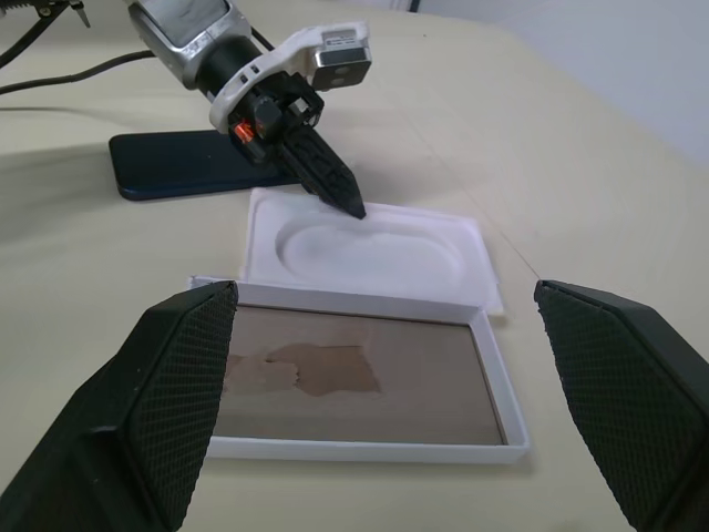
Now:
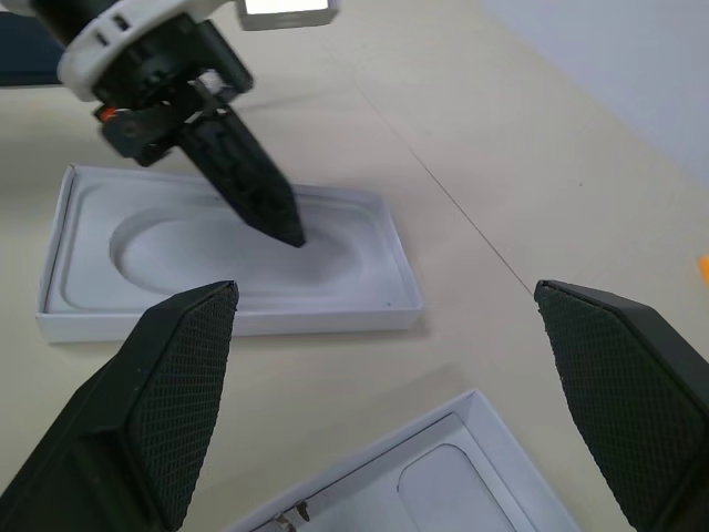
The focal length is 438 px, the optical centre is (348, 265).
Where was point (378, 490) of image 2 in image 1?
out of view
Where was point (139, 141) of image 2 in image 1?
moved
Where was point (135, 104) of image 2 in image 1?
moved
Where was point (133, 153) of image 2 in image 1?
moved
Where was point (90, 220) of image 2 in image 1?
hidden
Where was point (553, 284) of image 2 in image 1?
on the gripper
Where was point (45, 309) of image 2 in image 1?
hidden
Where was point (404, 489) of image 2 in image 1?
out of view
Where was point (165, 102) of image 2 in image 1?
moved
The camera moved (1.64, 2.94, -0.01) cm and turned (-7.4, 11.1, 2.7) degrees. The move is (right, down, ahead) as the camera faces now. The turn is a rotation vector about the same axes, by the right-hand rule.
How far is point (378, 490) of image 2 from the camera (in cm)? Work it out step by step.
Same point in image 1: out of view, so can't triangulate
Depth by eye ≈ 18.2 cm
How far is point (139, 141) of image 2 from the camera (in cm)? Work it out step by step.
Same point in image 1: it moved, so can't triangulate
Depth by eye ≈ 17.4 cm
